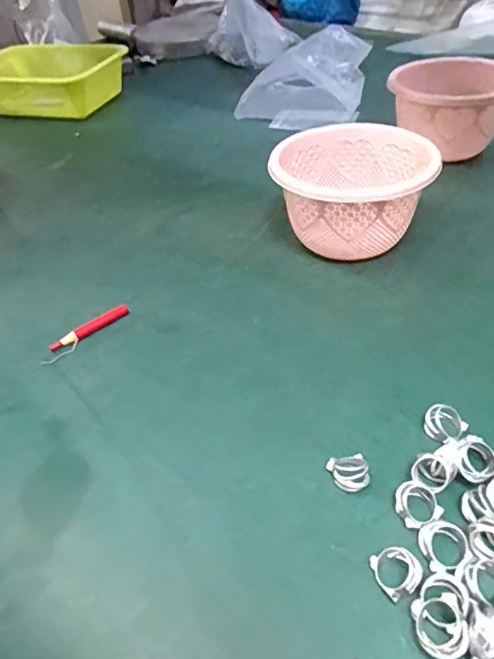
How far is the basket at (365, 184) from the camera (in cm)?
49.0
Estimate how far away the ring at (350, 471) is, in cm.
30.7
